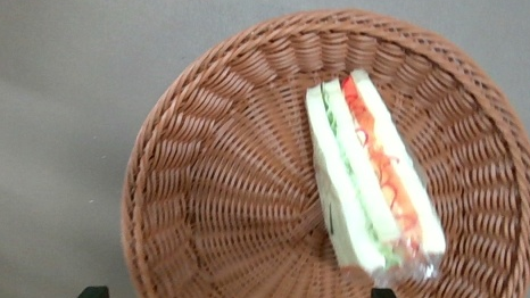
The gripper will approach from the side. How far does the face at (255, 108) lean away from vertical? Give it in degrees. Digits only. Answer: 86
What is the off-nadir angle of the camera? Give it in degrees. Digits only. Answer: 5
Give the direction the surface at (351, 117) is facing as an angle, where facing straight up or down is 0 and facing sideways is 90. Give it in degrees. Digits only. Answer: 51
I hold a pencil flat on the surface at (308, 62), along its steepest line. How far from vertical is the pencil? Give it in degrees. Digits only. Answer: 30
